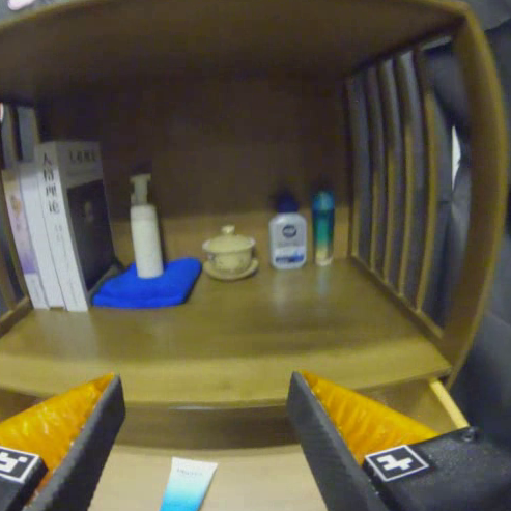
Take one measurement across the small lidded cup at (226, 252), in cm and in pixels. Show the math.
Actual span ≈ 8.1 cm
Opposite edges: (203, 252), (256, 252)
Span in pixels = 256 - 203 = 53 px
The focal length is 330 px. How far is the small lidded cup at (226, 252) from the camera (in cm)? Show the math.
Distance from the camera = focal length * actual span / span in pixels = 330 * 8.1 / 53 = 50.4 cm
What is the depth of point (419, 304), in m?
0.327
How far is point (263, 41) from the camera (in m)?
0.306
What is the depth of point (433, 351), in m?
0.269
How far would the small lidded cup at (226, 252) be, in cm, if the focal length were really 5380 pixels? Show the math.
Distance from the camera = focal length * actual span / span in pixels = 5380 * 8.1 / 53 = 822.2 cm
